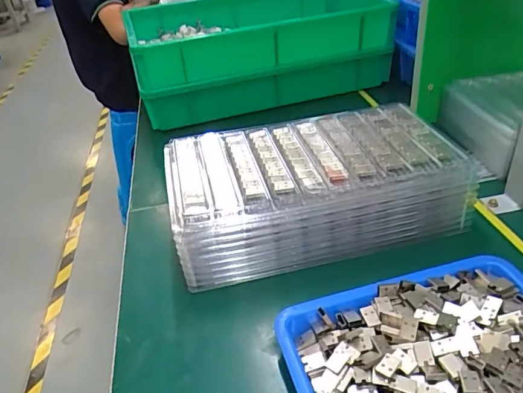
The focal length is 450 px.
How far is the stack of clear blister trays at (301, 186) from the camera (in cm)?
49.6
